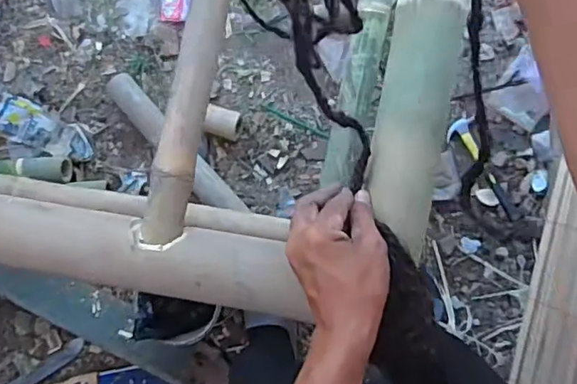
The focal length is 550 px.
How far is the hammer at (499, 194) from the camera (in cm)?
131.2
